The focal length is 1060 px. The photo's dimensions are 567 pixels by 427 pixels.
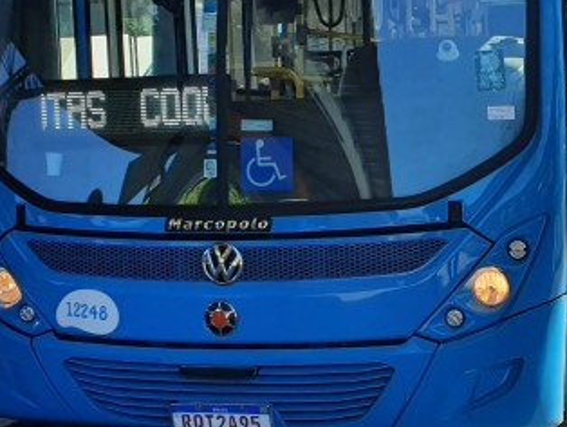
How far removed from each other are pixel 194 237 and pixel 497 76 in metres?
1.48

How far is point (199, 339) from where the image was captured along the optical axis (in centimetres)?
465

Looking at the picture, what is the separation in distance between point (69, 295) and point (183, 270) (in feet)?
1.92

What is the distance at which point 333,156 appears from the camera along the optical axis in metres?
4.54

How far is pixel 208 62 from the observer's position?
4685 mm

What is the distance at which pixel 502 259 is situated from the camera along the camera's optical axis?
14.4 ft

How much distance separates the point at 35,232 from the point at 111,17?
1.05 metres

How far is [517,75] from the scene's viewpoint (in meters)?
4.45

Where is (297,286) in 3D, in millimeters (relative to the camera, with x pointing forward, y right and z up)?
(4490, 59, -306)

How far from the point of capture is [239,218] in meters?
4.58

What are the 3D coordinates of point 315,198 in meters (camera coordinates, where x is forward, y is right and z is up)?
(4.52, 0.14, 0.07)

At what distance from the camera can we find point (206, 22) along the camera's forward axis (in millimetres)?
4724

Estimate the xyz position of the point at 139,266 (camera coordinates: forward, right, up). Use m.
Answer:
(4.74, -0.63, -0.23)

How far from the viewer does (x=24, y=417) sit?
5.11 meters

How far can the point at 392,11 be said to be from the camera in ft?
14.9

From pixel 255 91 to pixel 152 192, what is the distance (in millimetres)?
644

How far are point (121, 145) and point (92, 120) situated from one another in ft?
0.62

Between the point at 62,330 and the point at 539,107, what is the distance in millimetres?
2350
